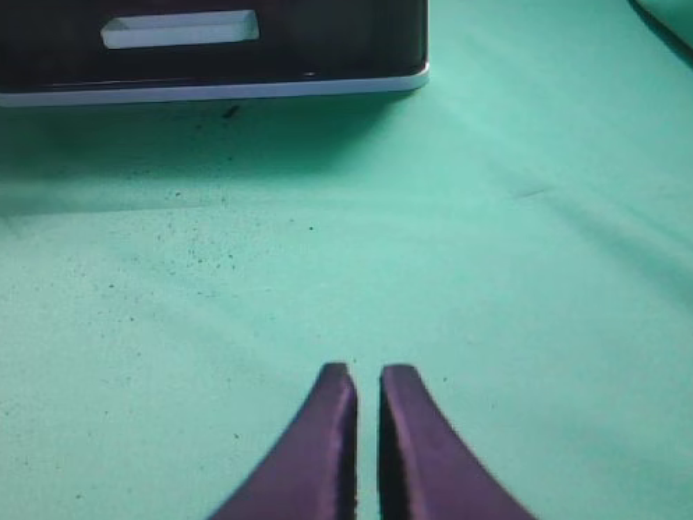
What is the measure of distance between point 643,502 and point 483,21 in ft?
1.408

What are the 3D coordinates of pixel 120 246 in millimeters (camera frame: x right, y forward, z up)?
(-118, 365, 8)

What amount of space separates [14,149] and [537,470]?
383mm

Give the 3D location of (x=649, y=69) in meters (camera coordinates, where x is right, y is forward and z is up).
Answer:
(0.211, 0.465, 0.133)

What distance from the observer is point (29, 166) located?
0.436m

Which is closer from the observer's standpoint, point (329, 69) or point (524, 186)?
point (524, 186)

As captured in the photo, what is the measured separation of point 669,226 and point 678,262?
2.8cm

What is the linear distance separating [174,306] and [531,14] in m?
0.402

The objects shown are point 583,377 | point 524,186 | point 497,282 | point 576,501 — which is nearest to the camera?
point 576,501

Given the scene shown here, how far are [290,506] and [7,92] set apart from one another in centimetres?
51.0

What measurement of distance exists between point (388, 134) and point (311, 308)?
15.9 cm

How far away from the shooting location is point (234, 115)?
0.467 metres

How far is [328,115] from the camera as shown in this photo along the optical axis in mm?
456

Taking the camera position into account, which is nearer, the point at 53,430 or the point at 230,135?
the point at 53,430

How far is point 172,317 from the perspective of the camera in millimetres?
320

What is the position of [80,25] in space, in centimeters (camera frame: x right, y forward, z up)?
(-18.1, 46.3, 15.9)

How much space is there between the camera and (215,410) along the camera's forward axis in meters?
0.277

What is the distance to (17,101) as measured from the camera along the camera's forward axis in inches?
19.76

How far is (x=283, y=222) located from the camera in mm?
367

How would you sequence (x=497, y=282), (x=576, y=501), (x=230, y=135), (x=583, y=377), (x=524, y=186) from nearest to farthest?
(x=576, y=501) → (x=583, y=377) → (x=497, y=282) → (x=524, y=186) → (x=230, y=135)

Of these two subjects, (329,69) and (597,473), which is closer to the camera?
(597,473)

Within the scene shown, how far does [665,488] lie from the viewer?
0.768 feet

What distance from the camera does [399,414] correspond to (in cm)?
9.6
